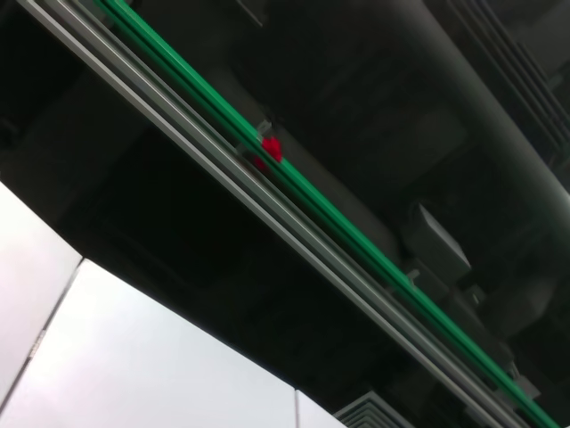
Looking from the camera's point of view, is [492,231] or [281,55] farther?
[492,231]

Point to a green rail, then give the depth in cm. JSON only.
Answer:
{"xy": [294, 182], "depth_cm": 216.3}

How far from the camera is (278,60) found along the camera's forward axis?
2.57m

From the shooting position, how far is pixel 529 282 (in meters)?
2.90

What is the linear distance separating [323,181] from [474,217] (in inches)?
40.73

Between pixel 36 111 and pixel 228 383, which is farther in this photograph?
pixel 36 111

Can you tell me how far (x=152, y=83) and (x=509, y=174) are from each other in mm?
1629

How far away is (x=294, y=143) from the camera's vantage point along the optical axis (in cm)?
241.2

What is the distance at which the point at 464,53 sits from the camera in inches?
99.55

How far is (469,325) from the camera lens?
2.90 meters

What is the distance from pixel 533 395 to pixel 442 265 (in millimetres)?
1153

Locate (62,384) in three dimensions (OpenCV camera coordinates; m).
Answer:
(-0.240, 0.186, 0.608)

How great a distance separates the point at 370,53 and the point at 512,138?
752 millimetres

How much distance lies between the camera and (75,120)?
7.260 feet

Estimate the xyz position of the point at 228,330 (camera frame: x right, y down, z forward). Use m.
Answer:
(-0.284, 0.630, 3.024)

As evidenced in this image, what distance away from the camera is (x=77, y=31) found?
6.255 feet

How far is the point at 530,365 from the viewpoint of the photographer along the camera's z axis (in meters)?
3.92

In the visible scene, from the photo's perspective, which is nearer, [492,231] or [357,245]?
[357,245]
